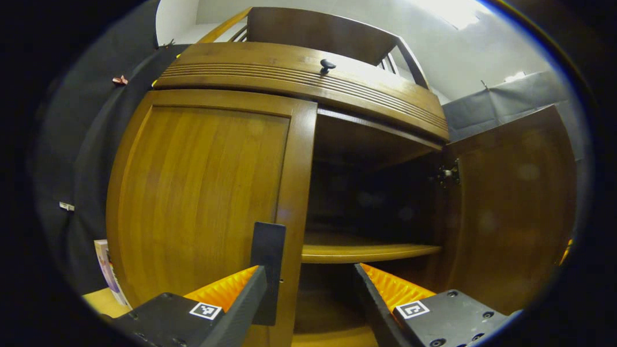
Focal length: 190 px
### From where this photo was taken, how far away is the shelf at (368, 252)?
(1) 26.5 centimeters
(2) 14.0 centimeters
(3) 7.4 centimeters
1

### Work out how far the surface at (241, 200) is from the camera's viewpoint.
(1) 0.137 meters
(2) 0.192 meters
2

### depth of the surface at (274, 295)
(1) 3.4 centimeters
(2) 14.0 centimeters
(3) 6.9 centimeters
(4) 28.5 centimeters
2

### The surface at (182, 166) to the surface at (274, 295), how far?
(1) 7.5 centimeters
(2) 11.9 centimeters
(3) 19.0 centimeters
3

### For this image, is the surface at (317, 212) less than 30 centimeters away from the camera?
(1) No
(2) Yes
1

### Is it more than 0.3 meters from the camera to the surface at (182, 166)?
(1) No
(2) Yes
1

